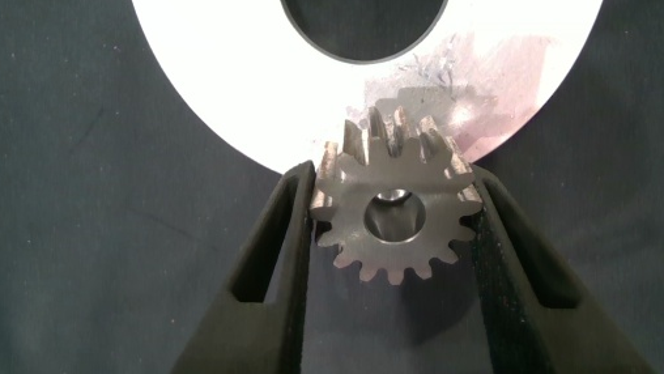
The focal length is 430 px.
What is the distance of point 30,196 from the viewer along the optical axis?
0.18 metres

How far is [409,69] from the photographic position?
0.14m

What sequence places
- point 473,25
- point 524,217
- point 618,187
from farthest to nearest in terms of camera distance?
point 618,187, point 473,25, point 524,217

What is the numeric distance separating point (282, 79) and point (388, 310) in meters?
0.11

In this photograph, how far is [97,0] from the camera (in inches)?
5.59

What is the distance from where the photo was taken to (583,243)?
170mm

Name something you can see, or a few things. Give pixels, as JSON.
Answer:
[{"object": "white ring plate", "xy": [207, 73]}]

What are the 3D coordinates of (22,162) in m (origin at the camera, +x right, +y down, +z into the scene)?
(-0.121, -0.009, 0.170)

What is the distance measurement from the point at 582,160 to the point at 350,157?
4.12 inches

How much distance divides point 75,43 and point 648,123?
204 mm

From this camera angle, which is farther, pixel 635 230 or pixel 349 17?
pixel 635 230

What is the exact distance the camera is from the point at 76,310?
202mm

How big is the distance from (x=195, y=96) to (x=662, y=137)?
168mm

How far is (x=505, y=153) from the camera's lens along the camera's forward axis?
0.15 m

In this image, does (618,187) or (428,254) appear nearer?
(428,254)

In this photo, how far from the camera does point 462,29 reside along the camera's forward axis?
135 millimetres

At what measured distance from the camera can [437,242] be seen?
0.356 feet

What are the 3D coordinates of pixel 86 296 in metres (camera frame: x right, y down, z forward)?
(-0.112, 0.050, 0.197)
